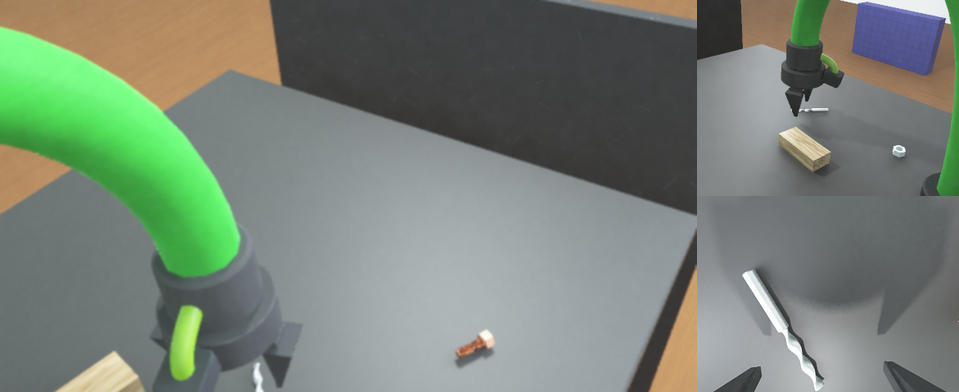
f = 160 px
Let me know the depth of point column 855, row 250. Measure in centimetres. The depth at point column 855, row 250 is 7.9 centimetres.
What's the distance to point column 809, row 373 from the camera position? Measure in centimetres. Point column 809, row 373 sits 9.0 centimetres from the camera.
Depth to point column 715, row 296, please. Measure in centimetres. Point column 715, row 296 has a depth from the camera of 8.3 centimetres.
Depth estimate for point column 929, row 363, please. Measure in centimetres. The camera is separated from point column 929, row 363 by 9.6 centimetres.
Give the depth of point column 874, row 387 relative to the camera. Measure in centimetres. The depth of point column 874, row 387 is 9.9 centimetres.
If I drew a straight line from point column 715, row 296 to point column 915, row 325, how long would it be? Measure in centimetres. Measured in 3D, the distance from point column 715, row 296 to point column 915, row 325 is 11.2 centimetres.
